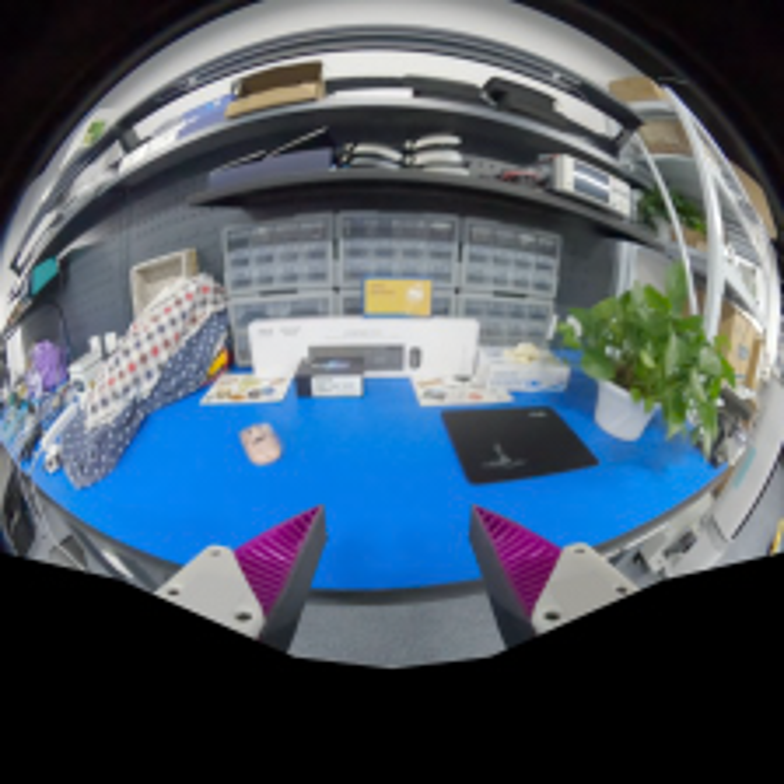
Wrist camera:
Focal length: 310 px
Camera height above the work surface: 12.3 in
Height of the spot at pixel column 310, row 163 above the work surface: 19.5 in
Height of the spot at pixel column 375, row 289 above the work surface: 8.3 in
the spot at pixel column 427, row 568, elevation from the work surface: 0.0 in
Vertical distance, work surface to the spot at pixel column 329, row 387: 1.0 in
